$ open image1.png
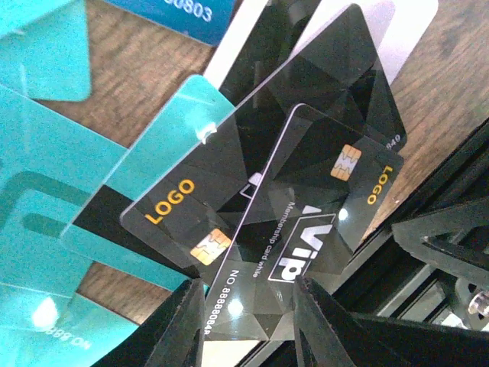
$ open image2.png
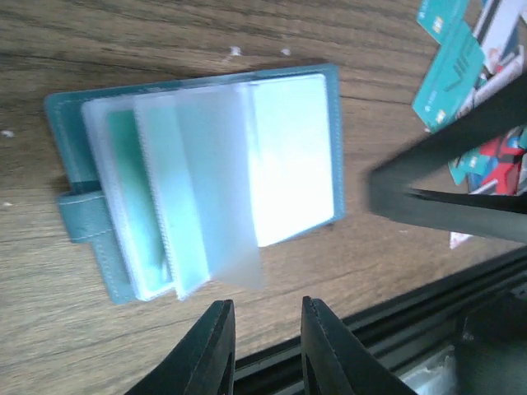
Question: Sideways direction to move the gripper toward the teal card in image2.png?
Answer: Right.

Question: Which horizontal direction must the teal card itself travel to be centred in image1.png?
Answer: Right.

